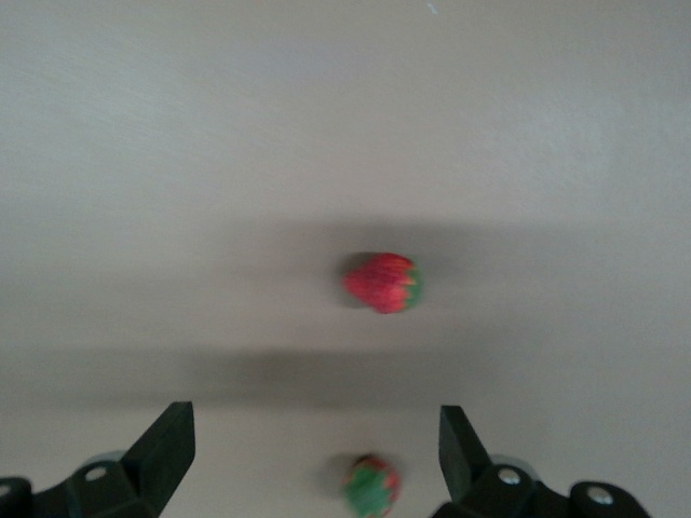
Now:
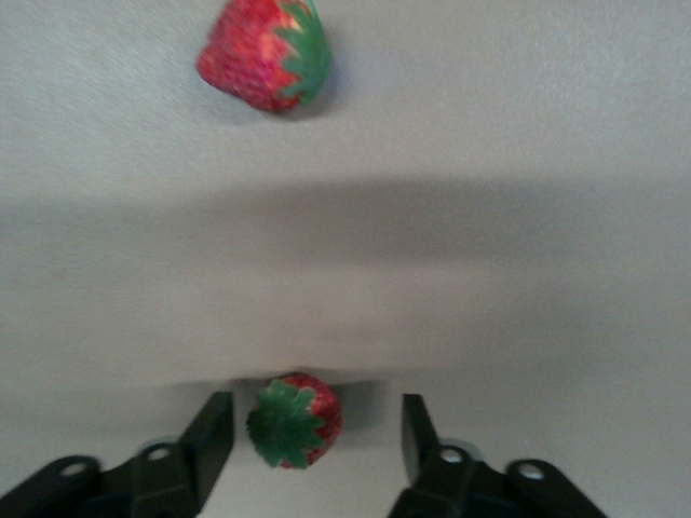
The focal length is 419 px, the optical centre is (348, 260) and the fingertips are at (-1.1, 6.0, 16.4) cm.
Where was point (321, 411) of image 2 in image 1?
[390, 485]
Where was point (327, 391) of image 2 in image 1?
[392, 471]
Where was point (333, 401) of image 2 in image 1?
[396, 478]
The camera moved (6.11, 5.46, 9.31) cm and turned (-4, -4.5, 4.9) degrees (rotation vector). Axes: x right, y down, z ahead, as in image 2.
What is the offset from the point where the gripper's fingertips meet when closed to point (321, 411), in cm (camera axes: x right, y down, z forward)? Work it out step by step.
Match in image 1: (390, 485)
Lens distortion: small
With the camera's turn undone = (390, 485) rotated by (4, 4.5, -4.9) degrees = (439, 446)
Shift in x = 439 - 321 = 118 px
Pixels from centre = 439 - 348 = 91 px
Depth = (focal length * move right - pixels from centre * move ahead) / shift = (419 * 6.11 - 91 * 9.31) / 118 = (2560.09 - 847.21) / 118 = 1712.88 / 118 = 14.5 cm
Right of the camera = (x - centre x) * depth / focal length = (321 - 348) * 14.5 / 419 = -0.9 cm
Down from the camera = (y - centre y) * depth / focal length = (411 - 260) * 14.5 / 419 = 5.2 cm
Offset = (right, down, depth) - fingertips = (-0.9, 5.2, 14.5) - (-1.1, 6.0, 16.4) = (0.2, -0.8, -1.9) cm
Between the fingers? yes
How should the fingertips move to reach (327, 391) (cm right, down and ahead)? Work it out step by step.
Match in image 1: (392, 471)
Lens distortion: small
With the camera's turn undone = (392, 471) rotated by (4, 4.5, -4.9) degrees = (440, 432)
Shift in x = 440 - 327 = 113 px
Pixels from centre = 440 - 348 = 92 px
Depth = (focal length * move right - pixels from centre * move ahead) / shift = (419 * 6.11 - 92 * 9.31) / 113 = (2560.09 - 856.52) / 113 = 1703.57 / 113 = 15.1 cm
Right of the camera = (x - centre x) * depth / focal length = (327 - 348) * 15.1 / 419 = -0.8 cm
Down from the camera = (y - centre y) * depth / focal length = (391 - 260) * 15.1 / 419 = 4.7 cm
Offset = (right, down, depth) - fingertips = (-0.8, 4.7, 15.1) - (-1.1, 6.0, 16.4) = (0.3, -1.3, -1.3) cm
Between the fingers? maybe
